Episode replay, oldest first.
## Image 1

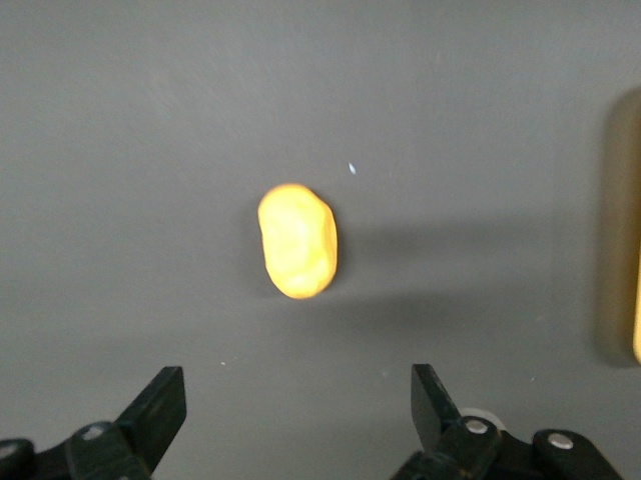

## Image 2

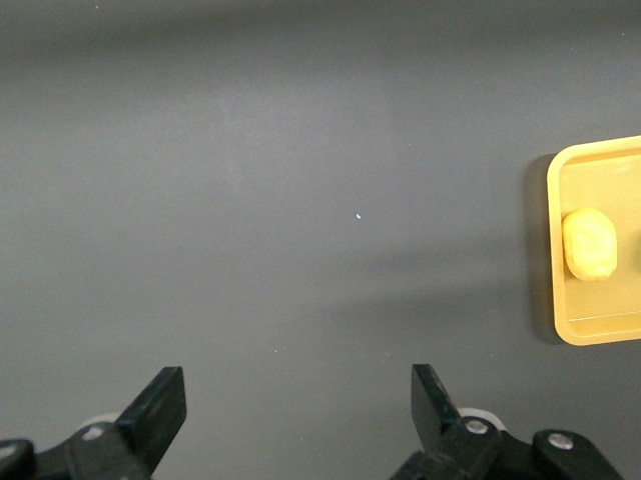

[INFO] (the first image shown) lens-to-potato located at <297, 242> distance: 0.305m
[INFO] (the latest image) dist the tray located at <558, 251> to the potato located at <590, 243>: 0.037m
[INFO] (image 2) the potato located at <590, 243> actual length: 0.089m
